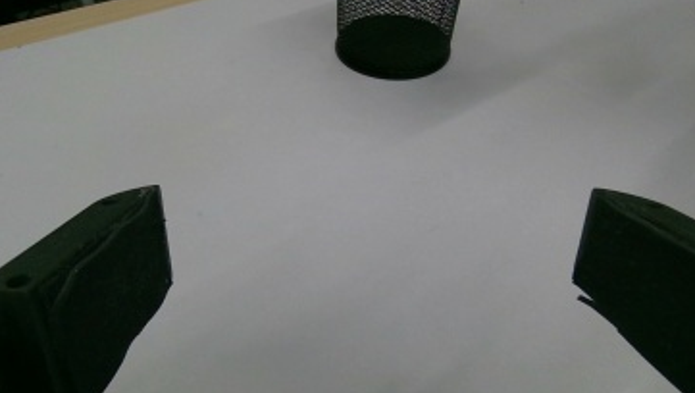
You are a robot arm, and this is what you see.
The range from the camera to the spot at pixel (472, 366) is 15.6 cm.
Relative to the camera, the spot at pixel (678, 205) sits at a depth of 21.2 cm.
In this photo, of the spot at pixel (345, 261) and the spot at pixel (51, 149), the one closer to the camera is the spot at pixel (345, 261).
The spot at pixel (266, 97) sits 26.8 cm from the camera.
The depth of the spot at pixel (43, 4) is 152.3 cm.
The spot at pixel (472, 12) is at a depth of 35.3 cm.
